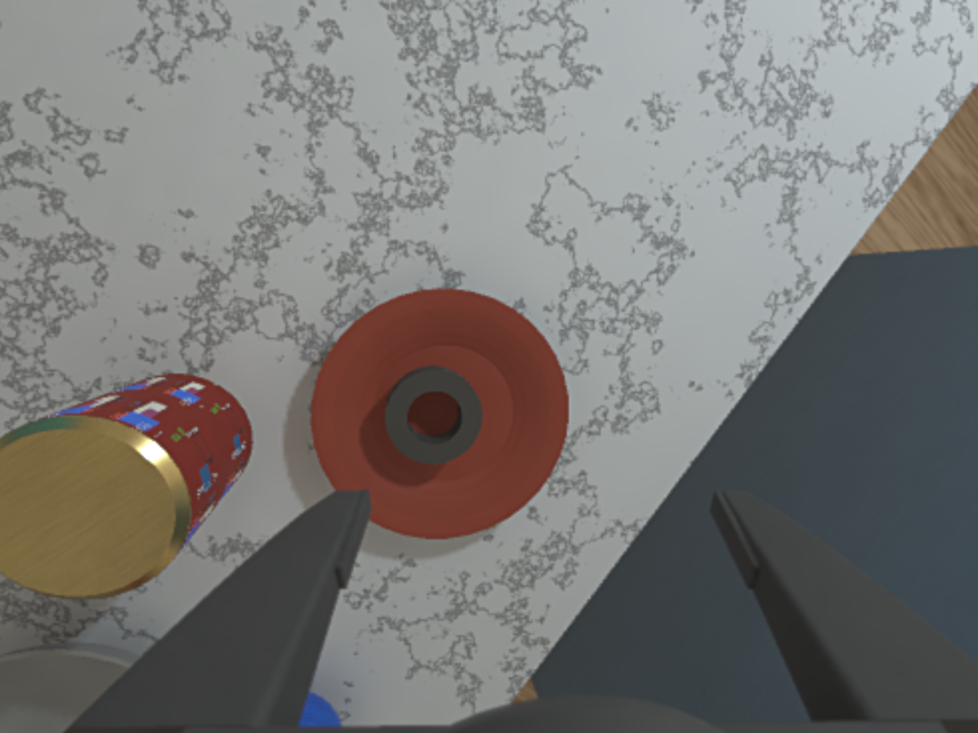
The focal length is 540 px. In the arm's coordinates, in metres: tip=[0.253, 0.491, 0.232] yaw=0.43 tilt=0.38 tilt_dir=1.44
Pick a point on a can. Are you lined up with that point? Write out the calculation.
Can: pixel (106, 486)
Where the gripper would land: (457, 381)
Error right in the image: about -0.141 m
Error up in the image: about -0.022 m
Image right, in the arm's axes = (cos(yaw), sin(yaw)) = (cos(0.43), sin(0.43)) = (0.909, 0.417)
Image up, in the arm's axes = (-sin(yaw), cos(yaw)) = (-0.417, 0.909)
Move = error right * image right + error up * image up = -0.141 * (0.909, 0.417) + (-0.022) * (-0.417, 0.909) = (-0.119, -0.079) m
New position = tip + move = (0.253, 0.491) + (-0.119, -0.079) = (0.134, 0.412) m
Length of the move = sqrt((-0.119)^2 + (-0.079)^2) = 0.143 m
Lined up (within 0.02 m)? 0.143 >= 0.02, so no
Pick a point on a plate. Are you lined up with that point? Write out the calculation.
Plate: pixel (501, 382)
Where the gripper would land: (457, 381)
Error right in the image: about 0.031 m
Error up in the image: about -0.005 m
Image right, in the arm's axes = (cos(yaw), sin(yaw)) = (cos(0.43), sin(0.43)) = (0.909, 0.417)
Image up, in the arm's axes = (-sin(yaw), cos(yaw)) = (-0.417, 0.909)
Move = error right * image right + error up * image up = 0.031 * (0.909, 0.417) + (-0.005) * (-0.417, 0.909) = (0.030, 0.008) m
New position = tip + move = (0.253, 0.491) + (0.030, 0.008) = (0.283, 0.499) m
Length of the move = sqrt(0.030^2 + 0.008^2) = 0.031 m
Lined up (within 0.02 m)? 0.031 >= 0.02, so no
